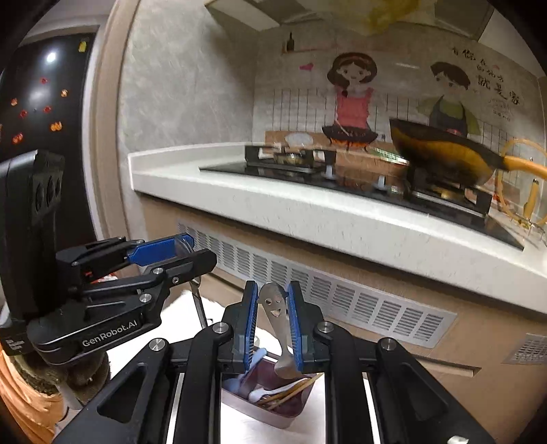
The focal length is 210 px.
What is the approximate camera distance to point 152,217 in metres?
0.55

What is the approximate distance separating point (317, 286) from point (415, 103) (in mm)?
728

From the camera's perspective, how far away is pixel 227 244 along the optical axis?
1.296 feet

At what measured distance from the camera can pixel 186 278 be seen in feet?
0.46

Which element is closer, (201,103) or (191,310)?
(191,310)

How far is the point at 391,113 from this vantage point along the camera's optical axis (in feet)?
1.93

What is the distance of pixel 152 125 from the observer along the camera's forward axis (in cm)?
51.0

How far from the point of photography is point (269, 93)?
806 millimetres

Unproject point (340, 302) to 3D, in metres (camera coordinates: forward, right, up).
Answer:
(0.303, 0.106, -0.110)

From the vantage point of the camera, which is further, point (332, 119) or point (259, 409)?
point (332, 119)

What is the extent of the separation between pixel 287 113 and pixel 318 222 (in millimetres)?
741

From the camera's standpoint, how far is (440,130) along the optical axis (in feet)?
0.87

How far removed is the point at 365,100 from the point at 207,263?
0.79 m

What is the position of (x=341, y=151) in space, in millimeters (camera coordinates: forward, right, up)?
(743, 268, 307)

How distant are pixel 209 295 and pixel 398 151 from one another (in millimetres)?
606

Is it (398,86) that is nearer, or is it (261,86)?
(398,86)

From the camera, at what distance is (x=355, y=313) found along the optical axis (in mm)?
294
